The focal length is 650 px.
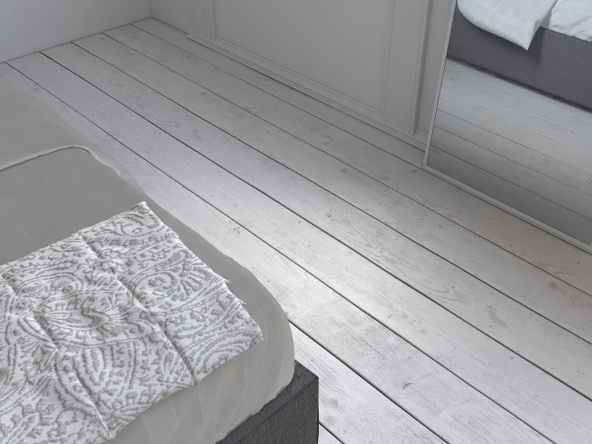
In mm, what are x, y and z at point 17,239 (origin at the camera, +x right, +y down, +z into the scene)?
(-524, 34, 1237)

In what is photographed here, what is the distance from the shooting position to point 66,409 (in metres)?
0.91

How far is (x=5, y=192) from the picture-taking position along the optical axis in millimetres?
1365

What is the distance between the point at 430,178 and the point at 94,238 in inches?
57.6

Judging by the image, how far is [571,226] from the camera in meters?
2.04

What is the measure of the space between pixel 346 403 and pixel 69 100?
6.28 feet

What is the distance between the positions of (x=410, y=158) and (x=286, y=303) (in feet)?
2.90

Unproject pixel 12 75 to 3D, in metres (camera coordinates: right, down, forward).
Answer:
(-1.30, -0.67, 3.02)

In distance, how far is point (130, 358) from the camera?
98 centimetres

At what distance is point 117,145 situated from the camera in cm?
254

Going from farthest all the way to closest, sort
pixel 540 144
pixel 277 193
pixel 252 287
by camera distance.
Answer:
pixel 277 193 → pixel 540 144 → pixel 252 287

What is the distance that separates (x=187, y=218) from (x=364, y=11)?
3.41 feet

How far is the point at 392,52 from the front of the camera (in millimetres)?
2403

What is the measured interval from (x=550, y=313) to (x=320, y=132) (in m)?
1.17

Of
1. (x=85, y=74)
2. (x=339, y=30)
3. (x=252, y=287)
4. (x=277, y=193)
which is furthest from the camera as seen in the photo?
(x=85, y=74)

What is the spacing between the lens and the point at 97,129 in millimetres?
2633

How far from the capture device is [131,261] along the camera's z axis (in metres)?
1.11

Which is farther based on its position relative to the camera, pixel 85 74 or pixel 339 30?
pixel 85 74

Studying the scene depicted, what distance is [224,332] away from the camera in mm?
1041

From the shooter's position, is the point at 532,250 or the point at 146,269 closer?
the point at 146,269

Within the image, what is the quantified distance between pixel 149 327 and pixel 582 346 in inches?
48.5

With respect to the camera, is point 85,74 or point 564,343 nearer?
point 564,343

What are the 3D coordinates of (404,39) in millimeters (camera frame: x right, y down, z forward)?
(394, -659, 2338)
